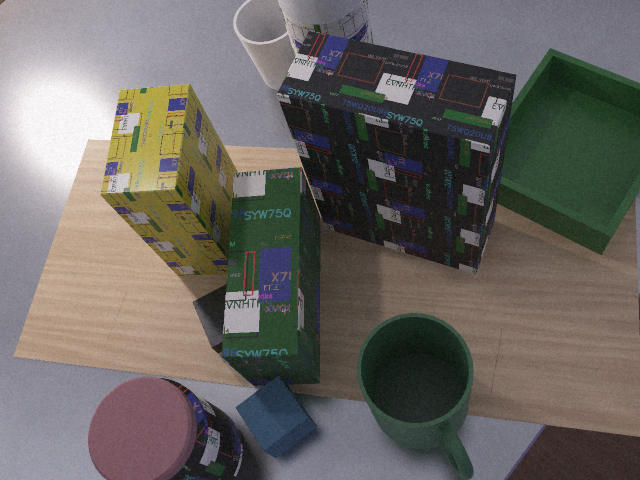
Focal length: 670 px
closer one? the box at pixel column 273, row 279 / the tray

the box

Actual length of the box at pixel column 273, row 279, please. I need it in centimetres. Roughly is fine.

18 cm

